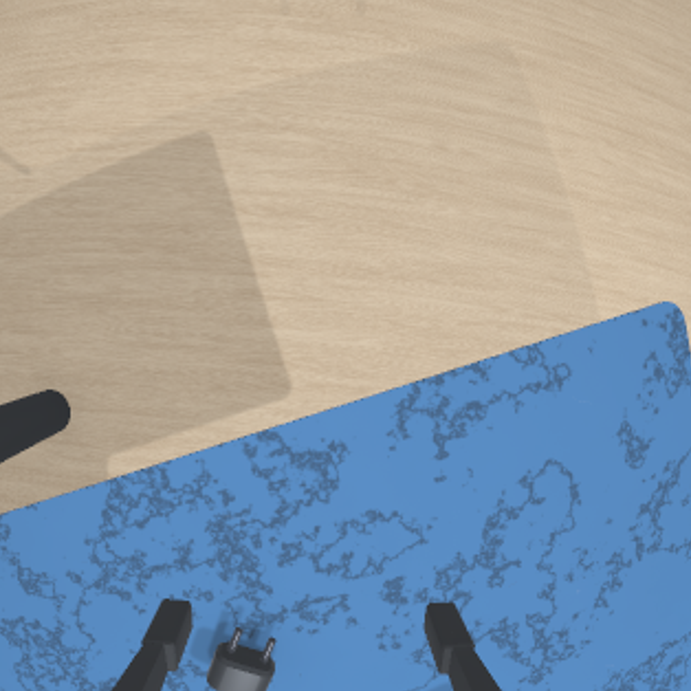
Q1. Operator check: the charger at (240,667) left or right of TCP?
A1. Left

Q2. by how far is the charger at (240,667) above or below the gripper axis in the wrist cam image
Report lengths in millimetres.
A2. 103 millimetres down

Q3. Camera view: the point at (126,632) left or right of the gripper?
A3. Left

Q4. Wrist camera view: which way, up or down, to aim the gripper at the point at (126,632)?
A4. Down

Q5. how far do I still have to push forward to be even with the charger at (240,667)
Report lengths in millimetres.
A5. 107 millimetres

